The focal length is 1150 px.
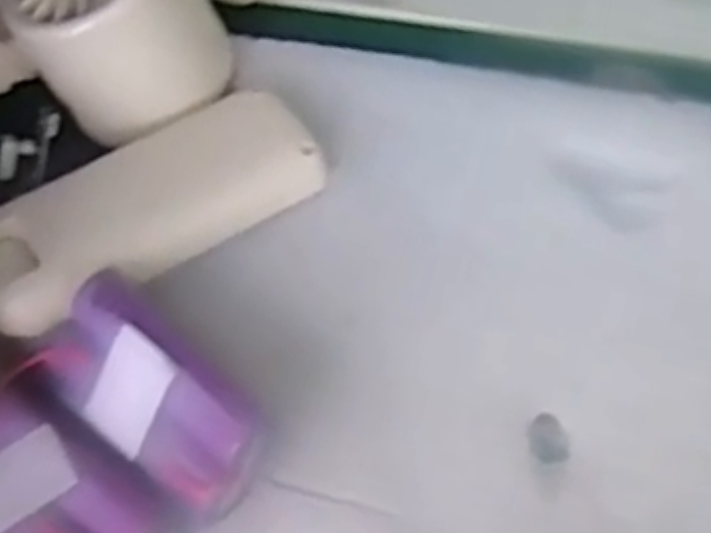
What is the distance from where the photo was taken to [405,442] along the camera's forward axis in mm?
316

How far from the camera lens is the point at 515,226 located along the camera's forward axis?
338 mm

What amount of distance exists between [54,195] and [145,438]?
80mm

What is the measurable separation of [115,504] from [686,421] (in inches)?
6.01

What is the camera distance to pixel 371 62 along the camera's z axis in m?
0.371

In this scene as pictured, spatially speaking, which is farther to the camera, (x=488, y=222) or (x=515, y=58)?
(x=515, y=58)

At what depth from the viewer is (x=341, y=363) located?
1.059 ft

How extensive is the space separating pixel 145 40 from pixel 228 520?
0.458 ft

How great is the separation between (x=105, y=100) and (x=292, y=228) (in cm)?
6.9

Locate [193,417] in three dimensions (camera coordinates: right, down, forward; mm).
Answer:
(-41, 38, 287)

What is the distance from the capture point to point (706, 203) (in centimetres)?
33.8

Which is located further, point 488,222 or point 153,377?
point 488,222

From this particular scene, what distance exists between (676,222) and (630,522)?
87mm

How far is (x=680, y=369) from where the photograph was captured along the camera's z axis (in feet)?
1.047

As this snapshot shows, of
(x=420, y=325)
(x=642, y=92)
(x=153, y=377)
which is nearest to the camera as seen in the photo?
(x=153, y=377)

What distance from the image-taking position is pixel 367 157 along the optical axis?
1.151 feet

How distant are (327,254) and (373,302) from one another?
0.020 m

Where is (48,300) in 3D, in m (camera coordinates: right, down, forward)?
(-0.086, 0.009, 0.317)

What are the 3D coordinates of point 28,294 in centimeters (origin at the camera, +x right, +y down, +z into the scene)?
(-9.1, 0.8, 31.5)

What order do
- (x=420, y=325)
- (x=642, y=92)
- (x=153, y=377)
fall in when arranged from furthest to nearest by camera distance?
(x=642, y=92) > (x=420, y=325) > (x=153, y=377)

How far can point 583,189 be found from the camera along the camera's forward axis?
0.342 meters

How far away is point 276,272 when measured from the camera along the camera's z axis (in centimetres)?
33.3
